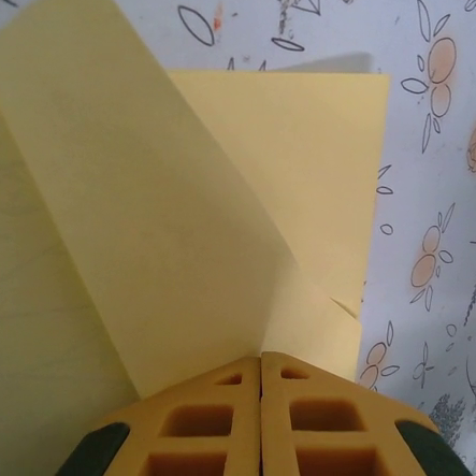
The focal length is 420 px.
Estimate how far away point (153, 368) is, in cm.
7.6
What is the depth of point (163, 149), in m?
0.062
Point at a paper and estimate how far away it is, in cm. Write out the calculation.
Location: (196, 282)
Edge pixels: (1, 32), (245, 354)
Apparent span = sqrt((245 - 1)**2 + (354 - 32)**2) = 404 px
Real span ~ 6.8 cm
Distance = focal length * real span / apparent span = 420 * 6.8 / 404 = 7.1 cm
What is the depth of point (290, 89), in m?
0.076
